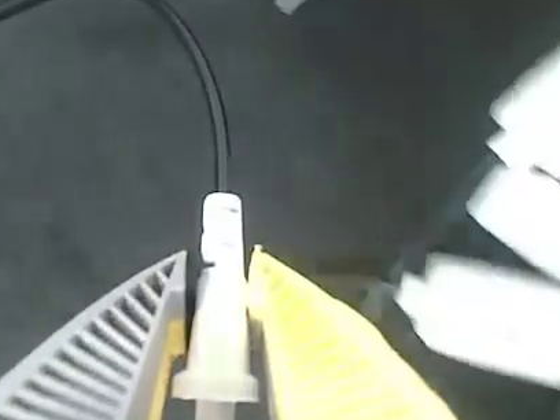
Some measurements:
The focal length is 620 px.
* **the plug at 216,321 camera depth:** 12.1 centimeters
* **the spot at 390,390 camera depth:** 9.2 centimeters
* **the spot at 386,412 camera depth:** 8.8 centimeters
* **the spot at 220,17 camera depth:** 20.5 centimeters
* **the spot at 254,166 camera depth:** 21.6 centimeters
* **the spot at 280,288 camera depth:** 12.2 centimeters
